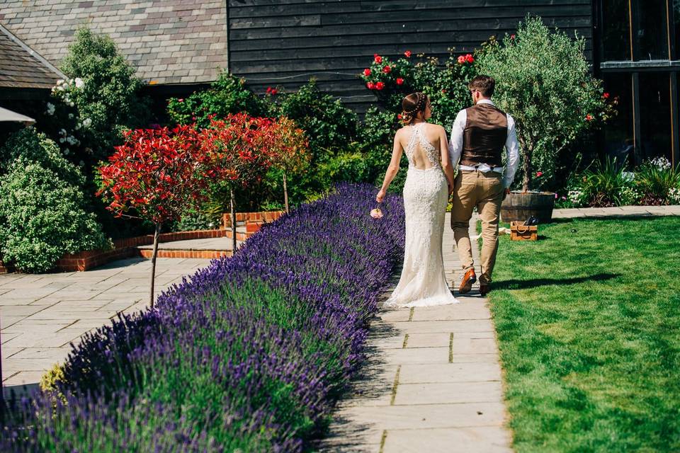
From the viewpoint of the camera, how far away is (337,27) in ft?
49.1

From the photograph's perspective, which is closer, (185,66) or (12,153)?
(12,153)

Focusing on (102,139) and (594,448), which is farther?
(102,139)

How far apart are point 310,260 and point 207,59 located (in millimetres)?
9852

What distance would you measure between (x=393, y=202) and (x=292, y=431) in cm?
735

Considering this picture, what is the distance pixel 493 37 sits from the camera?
14.5m

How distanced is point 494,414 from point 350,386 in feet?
3.21

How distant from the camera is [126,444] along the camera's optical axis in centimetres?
282

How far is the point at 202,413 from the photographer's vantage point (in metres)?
3.40

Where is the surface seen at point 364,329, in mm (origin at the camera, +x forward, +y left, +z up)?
(6152, -193, -813)

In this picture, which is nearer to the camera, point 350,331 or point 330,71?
point 350,331

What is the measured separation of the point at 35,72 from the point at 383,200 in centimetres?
672

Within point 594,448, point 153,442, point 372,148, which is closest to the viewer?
point 153,442

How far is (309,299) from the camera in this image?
5.16m

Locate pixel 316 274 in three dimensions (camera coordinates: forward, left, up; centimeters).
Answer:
(604, 18, -38)

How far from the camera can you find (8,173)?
10.7 m

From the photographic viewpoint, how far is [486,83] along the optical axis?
23.1 feet

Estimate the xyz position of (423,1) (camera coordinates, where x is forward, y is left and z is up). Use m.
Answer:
(14.71, -1.58, 4.24)

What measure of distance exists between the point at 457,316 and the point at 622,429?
2739 millimetres

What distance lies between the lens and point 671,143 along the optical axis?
597 inches

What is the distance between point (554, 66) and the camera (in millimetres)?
11602

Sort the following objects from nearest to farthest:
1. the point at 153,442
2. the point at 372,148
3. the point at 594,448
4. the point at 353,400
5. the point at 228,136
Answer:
the point at 153,442 < the point at 594,448 < the point at 353,400 < the point at 228,136 < the point at 372,148

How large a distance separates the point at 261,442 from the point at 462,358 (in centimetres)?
232
